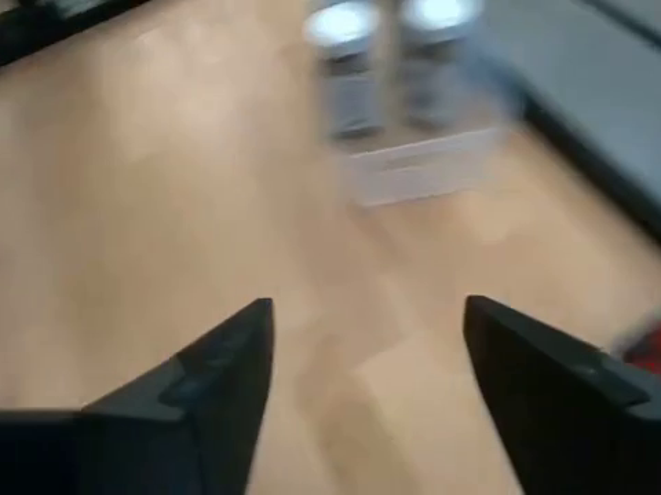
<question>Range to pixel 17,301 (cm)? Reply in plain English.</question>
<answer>Somewhere near 38.2 centimeters.</answer>
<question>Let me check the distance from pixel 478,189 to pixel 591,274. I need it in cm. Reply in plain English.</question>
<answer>About 10.7 centimeters, straight-line.</answer>
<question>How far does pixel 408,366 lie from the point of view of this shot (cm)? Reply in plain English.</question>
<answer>The camera is 32.0 centimeters from pixel 408,366.</answer>
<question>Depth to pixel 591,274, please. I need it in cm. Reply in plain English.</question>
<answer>Roughly 33.5 centimeters.</answer>
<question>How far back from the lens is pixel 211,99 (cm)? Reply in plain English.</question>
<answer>Somewhere near 46.6 centimeters.</answer>
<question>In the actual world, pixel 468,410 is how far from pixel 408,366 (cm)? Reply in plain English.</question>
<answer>4.9 centimeters or so.</answer>
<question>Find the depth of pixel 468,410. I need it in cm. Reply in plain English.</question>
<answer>It's roughly 30.2 centimeters from the lens.</answer>
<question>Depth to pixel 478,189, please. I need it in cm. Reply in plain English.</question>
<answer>It's 37.8 centimeters away.</answer>
